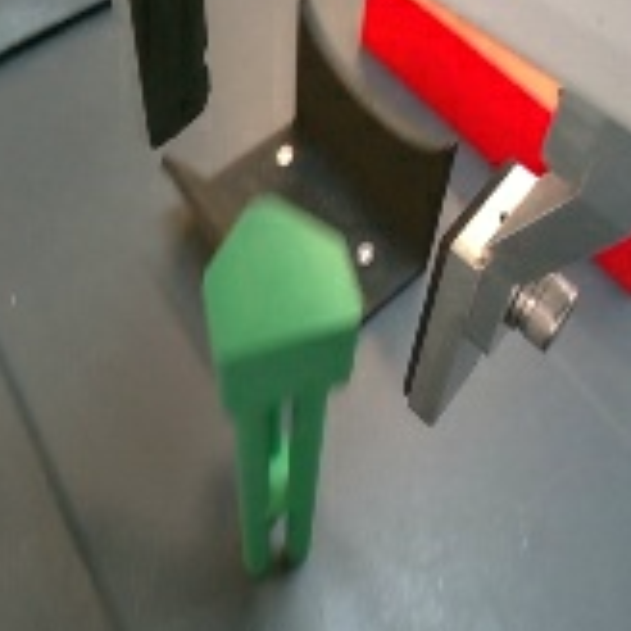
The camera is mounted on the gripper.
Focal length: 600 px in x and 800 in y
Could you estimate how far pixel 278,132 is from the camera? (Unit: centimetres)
39.7
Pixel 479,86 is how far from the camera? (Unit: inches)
15.3
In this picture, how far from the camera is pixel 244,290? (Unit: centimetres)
15.9
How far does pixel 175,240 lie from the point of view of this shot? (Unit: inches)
14.2
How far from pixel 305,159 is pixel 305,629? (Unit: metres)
0.217
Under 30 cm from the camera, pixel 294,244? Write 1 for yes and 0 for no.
1
